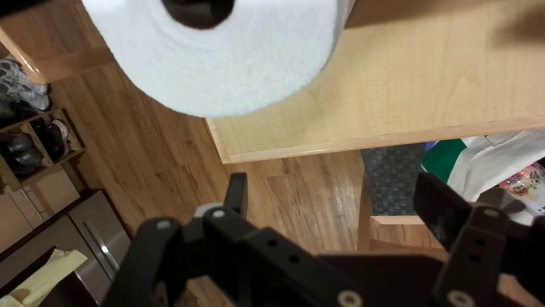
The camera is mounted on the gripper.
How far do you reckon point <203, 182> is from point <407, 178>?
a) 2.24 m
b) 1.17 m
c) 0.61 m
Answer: b
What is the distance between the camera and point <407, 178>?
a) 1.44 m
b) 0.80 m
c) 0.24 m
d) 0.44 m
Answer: b
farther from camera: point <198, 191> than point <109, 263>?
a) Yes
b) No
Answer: b
